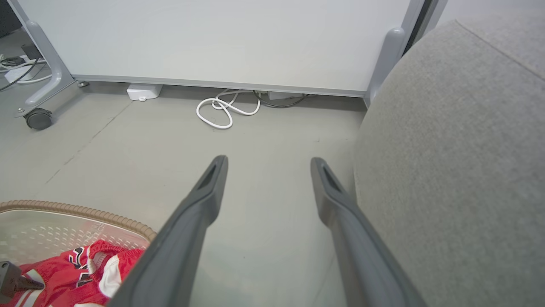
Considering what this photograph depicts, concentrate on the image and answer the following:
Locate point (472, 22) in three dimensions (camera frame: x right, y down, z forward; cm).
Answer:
(19.0, -12.1, 18.1)

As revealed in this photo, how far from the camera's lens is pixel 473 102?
0.136 metres

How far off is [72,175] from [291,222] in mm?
518

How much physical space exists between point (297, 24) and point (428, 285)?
20.31 inches

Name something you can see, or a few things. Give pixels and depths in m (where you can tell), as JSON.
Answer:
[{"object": "seat", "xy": [451, 149], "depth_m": 0.140}, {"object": "coiled white cable", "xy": [221, 111]}, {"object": "pale panel", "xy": [213, 38], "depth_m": 0.521}]

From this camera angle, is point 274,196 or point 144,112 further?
point 144,112

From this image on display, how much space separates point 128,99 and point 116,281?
0.630m

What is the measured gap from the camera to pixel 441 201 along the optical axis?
0.452 ft

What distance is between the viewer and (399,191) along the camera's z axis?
7.46 inches

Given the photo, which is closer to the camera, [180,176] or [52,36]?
[180,176]

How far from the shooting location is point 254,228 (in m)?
0.395

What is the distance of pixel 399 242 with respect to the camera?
0.574ft

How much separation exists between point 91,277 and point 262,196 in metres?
0.293

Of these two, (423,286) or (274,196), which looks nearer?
(423,286)

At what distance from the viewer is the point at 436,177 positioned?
0.483ft

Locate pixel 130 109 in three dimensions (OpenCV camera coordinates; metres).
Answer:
(-0.442, -0.133, 0.651)

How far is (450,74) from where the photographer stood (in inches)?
6.46

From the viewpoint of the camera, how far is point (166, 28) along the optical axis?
0.517m
